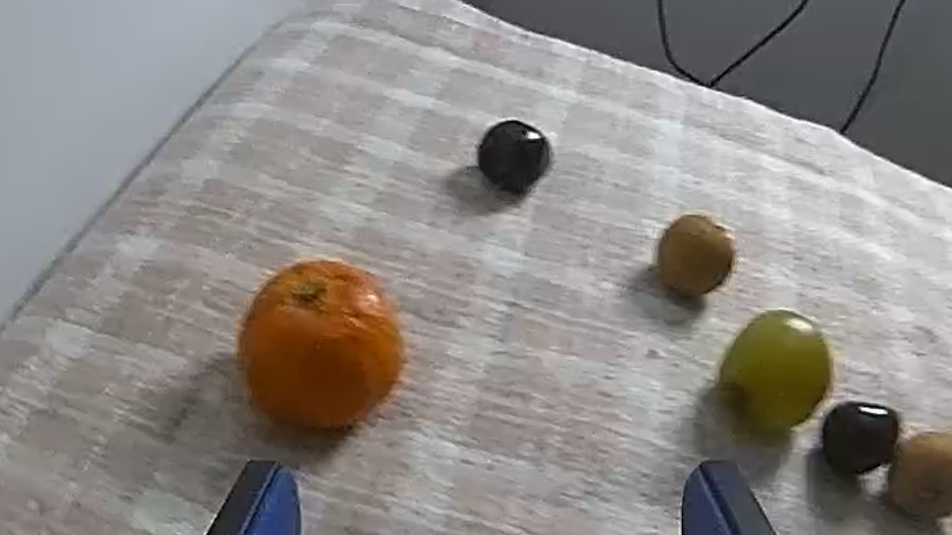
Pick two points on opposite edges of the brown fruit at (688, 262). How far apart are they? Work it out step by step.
Physical span ≈ 2.7 cm
Edges: (664, 291), (721, 226)
Span in the image = sqrt((721 - 664)^2 + (291 - 226)^2) = 86 px
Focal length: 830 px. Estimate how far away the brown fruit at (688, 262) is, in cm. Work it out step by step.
Depth = focal length * physical span / span in the image = 830 * 2.7 / 86 = 26.1 cm
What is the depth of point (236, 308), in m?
0.21
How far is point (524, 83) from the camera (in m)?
0.34
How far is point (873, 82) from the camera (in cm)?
61.9
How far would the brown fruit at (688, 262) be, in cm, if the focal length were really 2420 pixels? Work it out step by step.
Depth = focal length * physical span / span in the image = 2420 * 2.7 / 86 = 76.0 cm
